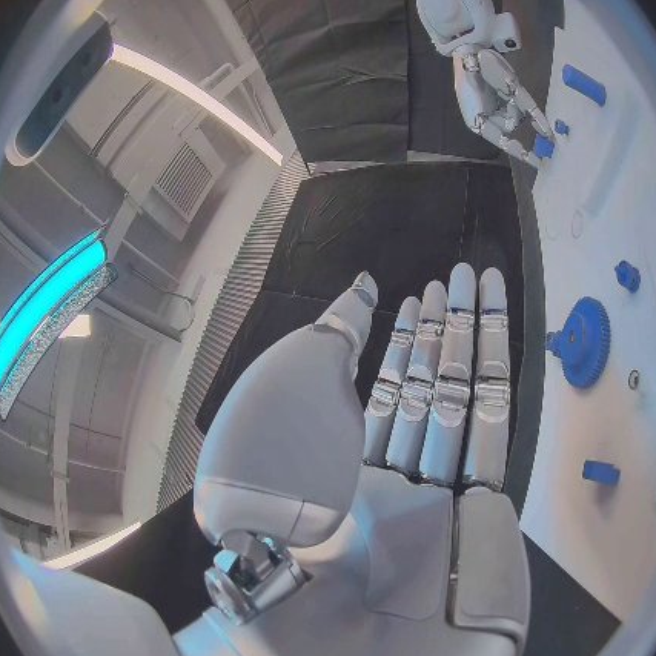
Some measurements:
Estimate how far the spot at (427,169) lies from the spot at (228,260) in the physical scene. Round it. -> approx. 62in
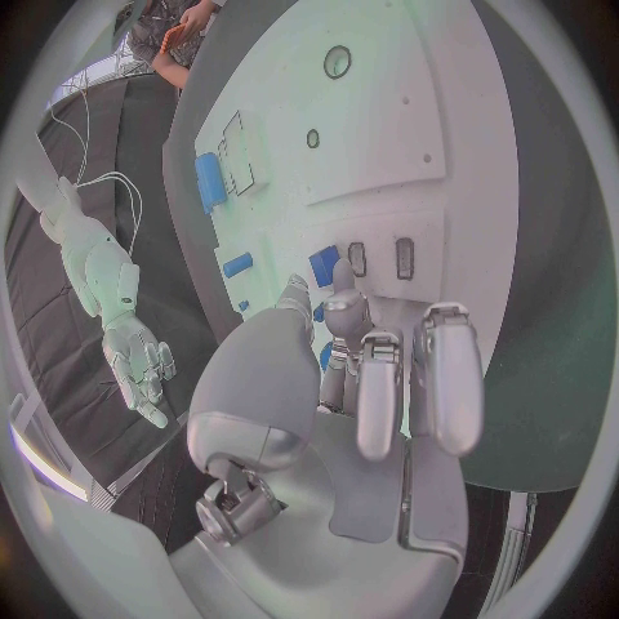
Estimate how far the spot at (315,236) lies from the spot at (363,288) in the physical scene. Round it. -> approx. 2in
